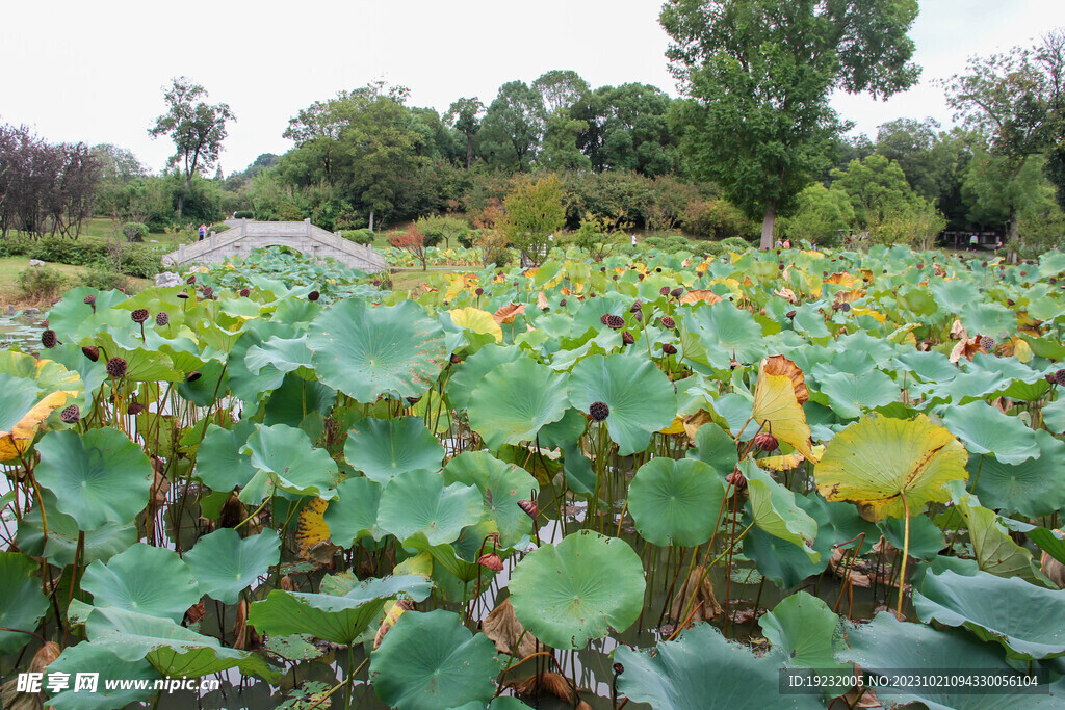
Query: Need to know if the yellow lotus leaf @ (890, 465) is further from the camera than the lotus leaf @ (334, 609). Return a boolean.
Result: True
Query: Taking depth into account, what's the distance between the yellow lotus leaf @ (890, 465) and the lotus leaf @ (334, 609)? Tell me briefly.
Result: Approximately 5.7 feet.
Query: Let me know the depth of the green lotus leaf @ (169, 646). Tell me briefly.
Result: About 5.5 feet from the camera.
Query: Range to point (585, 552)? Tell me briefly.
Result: Roughly 7.0 feet from the viewpoint.
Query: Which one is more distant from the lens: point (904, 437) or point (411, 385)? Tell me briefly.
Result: Farther: point (411, 385)
